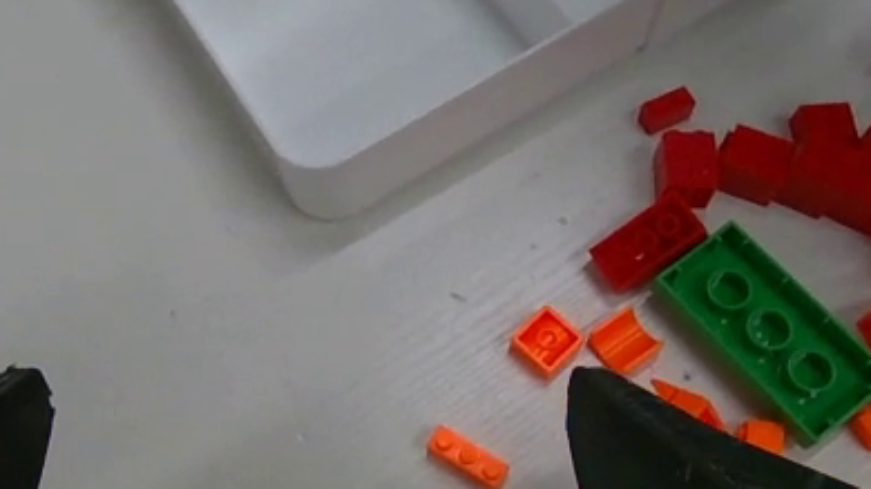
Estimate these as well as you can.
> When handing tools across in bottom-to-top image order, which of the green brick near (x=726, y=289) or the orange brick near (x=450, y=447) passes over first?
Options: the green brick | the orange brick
the orange brick
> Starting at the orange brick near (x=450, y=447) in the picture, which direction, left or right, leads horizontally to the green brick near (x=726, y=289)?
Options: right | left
right
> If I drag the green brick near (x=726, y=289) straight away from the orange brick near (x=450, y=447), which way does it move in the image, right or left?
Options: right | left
right
